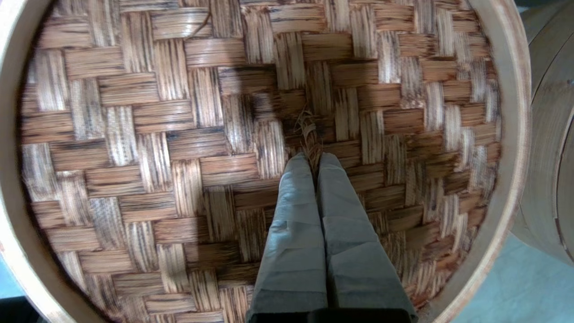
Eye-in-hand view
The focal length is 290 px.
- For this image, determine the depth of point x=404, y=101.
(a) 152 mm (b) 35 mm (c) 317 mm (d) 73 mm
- a
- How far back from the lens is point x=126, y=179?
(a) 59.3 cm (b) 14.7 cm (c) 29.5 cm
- b
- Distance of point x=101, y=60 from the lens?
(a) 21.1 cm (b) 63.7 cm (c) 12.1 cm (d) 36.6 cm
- c
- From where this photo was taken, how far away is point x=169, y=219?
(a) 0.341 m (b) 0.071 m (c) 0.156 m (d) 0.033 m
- c
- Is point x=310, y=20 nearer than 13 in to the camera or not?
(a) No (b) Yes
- b
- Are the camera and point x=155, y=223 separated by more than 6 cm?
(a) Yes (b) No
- a
